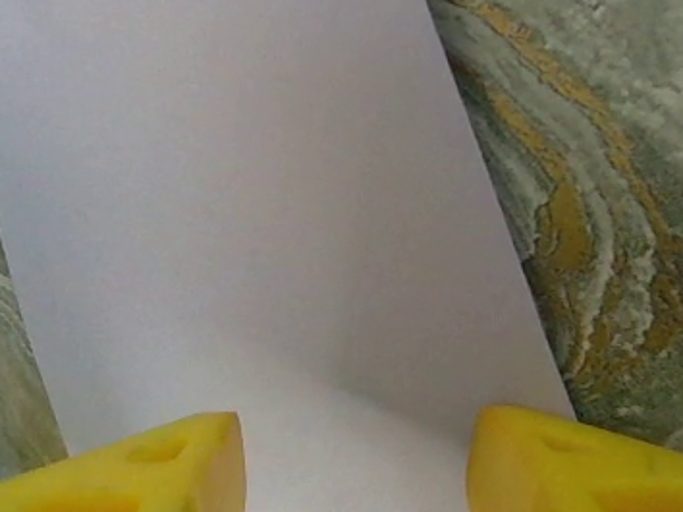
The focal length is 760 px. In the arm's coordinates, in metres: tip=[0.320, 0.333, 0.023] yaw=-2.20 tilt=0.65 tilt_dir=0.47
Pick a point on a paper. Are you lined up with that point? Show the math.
Paper: pixel (249, 215)
Going straight down, the gripper lands at: (398, 421)
Gap right in the picture ≈ -0.022 m
Gap up in the picture ≈ 0.026 m
Picture right, in the arm's axes = (cos(yaw), sin(yaw)) = (cos(-2.20), sin(-2.20)) = (-0.589, -0.808)
Picture up, in the arm's axes = (-sin(yaw), cos(yaw)) = (0.808, -0.589)
Move = gap right * picture right + gap up * picture up = -0.022 * (-0.589, -0.808) + 0.026 * (0.808, -0.589) = (0.034, 0.002) m
Goal = tip + move = (0.320, 0.333) + (0.034, 0.002) = (0.354, 0.335) m
Length of the move = sqrt(0.034^2 + 0.002^2) = 0.034 m
Lined up (within 0.02 m)? 0.034 >= 0.02, so no
